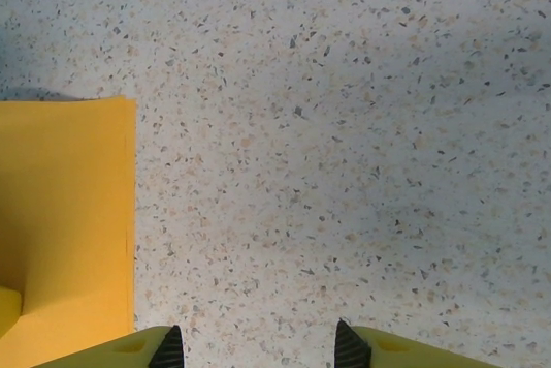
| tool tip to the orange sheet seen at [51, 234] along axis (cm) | 11.5 |
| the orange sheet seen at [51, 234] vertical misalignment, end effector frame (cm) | down: 4.1 |
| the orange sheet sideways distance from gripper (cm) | left: 11.0 |
